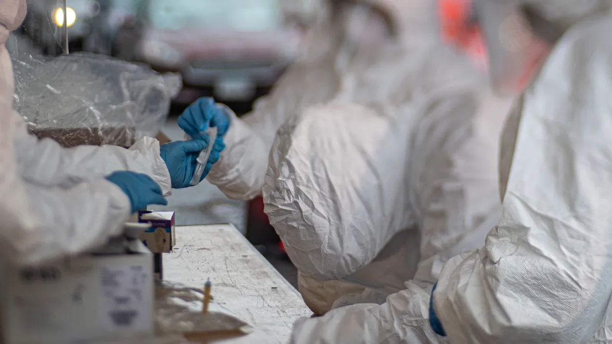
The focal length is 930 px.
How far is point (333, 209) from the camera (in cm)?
200.6
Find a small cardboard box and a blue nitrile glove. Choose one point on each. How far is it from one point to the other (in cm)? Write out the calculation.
Small cardboard box: pixel (158, 231), depth ≈ 167.5 cm
Blue nitrile glove: pixel (187, 158), depth ≈ 188.0 cm
Gap across the image ≈ 13.5 cm
Depth gap = 188.0 - 167.5 = 20.5 cm
Straight-line distance = √(gap across the image² + depth gap²) = √(13.5² + 20.5²) = 24.5 cm
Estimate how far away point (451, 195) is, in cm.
206.3
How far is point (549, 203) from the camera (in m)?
1.769
